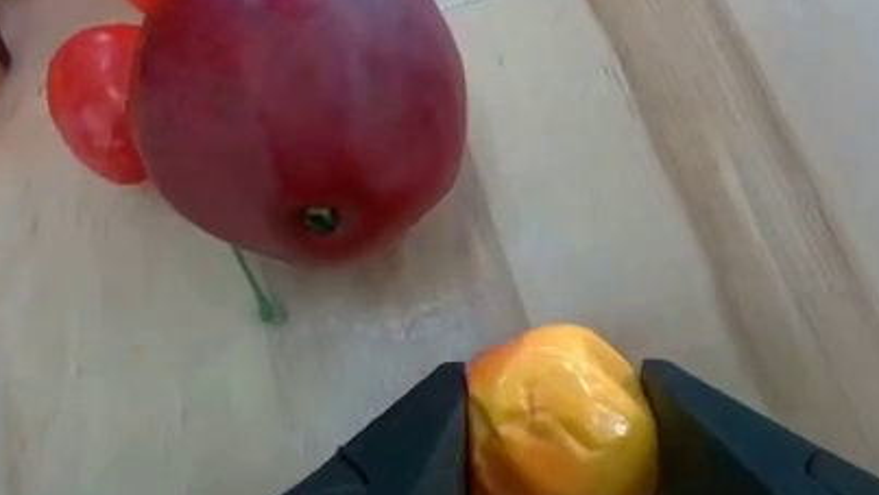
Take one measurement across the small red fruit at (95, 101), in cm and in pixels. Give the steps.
Actual size ≈ 2.3 cm
Endpoints: (91, 28), (100, 176)
Size in pixels = sqrt((100 - 91)^2 + (176 - 28)^2) = 148 px
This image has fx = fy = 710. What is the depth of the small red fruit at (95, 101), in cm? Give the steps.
Distance from the camera = focal length * actual size / size in pixels = 710 * 2.3 / 148 = 11.0 cm
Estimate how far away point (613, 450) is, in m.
0.091
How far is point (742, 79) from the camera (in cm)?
12.9
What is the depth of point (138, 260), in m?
0.125
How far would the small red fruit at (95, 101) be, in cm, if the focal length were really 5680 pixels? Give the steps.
Distance from the camera = focal length * actual size / size in pixels = 5680 * 2.3 / 148 = 88.3 cm
